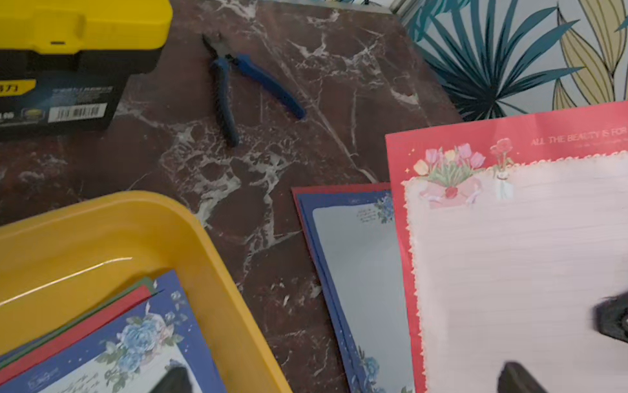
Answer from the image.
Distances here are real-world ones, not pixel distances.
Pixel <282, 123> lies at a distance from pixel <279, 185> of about 0.086 metres.
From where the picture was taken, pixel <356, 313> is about 0.471 metres away.
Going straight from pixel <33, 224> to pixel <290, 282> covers 0.231 metres.
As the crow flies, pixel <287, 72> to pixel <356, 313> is 0.311 metres.
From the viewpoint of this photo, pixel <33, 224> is 0.291 metres away.
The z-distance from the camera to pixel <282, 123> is 0.543 metres.
